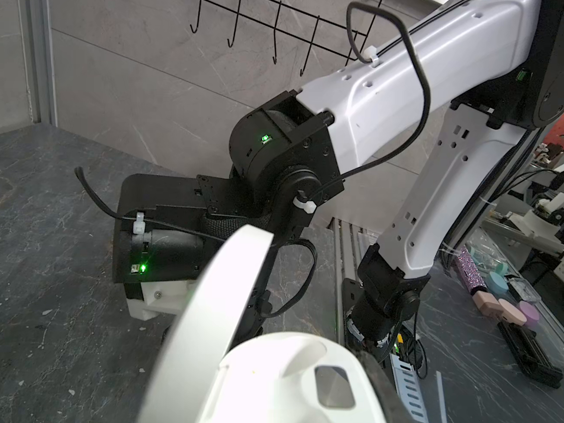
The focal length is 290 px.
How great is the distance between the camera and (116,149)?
26.84 inches

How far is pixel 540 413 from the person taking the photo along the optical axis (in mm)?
443

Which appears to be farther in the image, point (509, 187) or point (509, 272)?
point (509, 272)

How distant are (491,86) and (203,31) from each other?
534 mm

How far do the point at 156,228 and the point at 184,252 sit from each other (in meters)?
0.024

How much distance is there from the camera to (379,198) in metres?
0.705

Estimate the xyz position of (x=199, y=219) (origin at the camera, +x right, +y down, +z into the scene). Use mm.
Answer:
(-56, 5, 201)

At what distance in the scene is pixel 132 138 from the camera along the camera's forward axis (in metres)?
0.730

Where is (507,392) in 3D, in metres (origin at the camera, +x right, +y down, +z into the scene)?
(0.370, 0.277, 0.459)

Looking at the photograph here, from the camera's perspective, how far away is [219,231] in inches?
8.04

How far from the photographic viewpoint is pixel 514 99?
9.82 inches

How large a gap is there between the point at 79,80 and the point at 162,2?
0.267 metres

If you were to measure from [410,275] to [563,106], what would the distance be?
219 mm

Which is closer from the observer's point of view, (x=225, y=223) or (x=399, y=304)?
(x=225, y=223)

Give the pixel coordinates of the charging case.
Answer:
(275,416)

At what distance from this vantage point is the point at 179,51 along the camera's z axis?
62.0 centimetres

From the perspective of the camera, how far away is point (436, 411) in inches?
15.54

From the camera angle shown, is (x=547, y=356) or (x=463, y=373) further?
(x=547, y=356)
